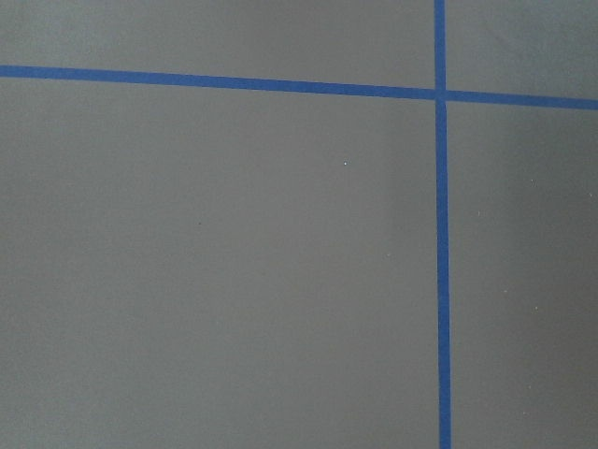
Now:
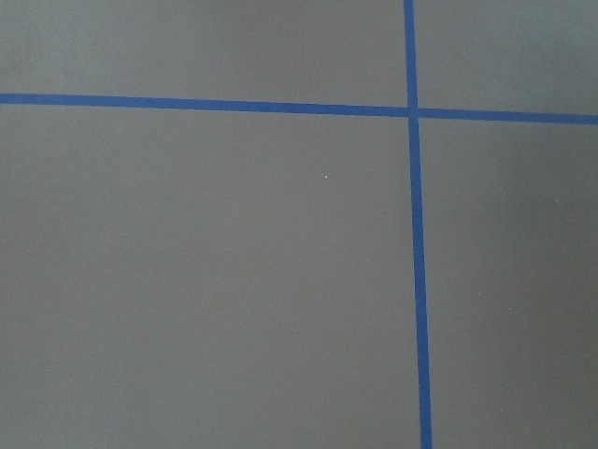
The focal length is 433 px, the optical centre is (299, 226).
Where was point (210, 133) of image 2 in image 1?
[222, 113]
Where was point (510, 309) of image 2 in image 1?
[536, 307]
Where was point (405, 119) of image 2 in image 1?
[432, 102]
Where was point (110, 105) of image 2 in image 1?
[113, 80]
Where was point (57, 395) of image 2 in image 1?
[59, 392]
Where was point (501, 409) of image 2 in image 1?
[523, 411]
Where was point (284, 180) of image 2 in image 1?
[301, 166]
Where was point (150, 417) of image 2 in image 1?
[158, 416]
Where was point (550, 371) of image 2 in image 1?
[575, 373]
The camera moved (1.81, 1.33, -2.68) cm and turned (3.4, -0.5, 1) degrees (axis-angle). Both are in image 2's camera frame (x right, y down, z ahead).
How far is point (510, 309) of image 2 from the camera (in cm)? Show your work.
In image 1: (536, 307)
Lens distortion: small
Without the rotation = (536, 307) rotated by (-3.4, 0.5, -1) degrees = (546, 330)
Parallax in x = 546 - 510 = 36 px
Pixels from centre = 546 - 299 = 247 px
Depth = (focal length * move right - pixels from centre * move ahead) / parallax = (433 * 1.81 - 247 * (-2.68)) / 36 = (783.73 - (-661.96)) / 36 = 1445.69 / 36 = 40.2 cm
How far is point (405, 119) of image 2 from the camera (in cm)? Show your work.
In image 1: (432, 102)
Lens distortion: small
Without the rotation = (432, 102) rotated by (-3.4, 0.5, -1) degrees = (432, 127)
Parallax in x = 432 - 405 = 27 px
Pixels from centre = 432 - 299 = 133 px
Depth = (focal length * move right - pixels from centre * move ahead) / parallax = (433 * 1.81 - 133 * (-2.68)) / 27 = (783.73 - (-356.44)) / 27 = 1140.17 / 27 = 42.2 cm
